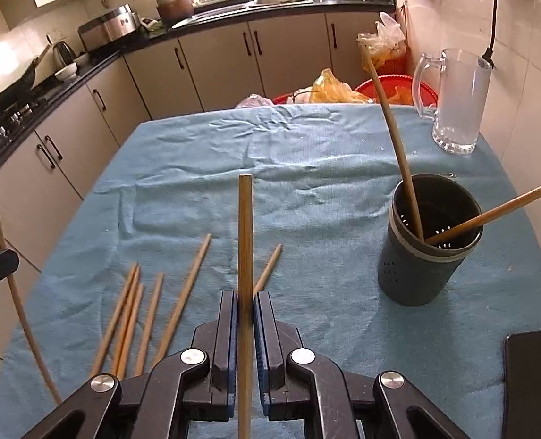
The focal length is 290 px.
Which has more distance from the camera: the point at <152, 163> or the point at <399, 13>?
the point at <399, 13>
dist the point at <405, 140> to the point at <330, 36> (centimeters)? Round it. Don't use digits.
one hundred four centimetres
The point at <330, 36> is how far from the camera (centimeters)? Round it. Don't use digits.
one hundred fifteen centimetres
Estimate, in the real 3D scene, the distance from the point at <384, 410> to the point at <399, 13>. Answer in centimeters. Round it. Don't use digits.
one hundred forty-one centimetres
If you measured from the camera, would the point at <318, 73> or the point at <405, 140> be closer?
the point at <405, 140>
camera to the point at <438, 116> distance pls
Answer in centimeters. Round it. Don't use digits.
thirty-nine centimetres
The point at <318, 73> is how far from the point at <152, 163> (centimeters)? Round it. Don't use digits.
one hundred fifteen centimetres
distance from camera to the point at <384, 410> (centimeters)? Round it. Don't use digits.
five centimetres
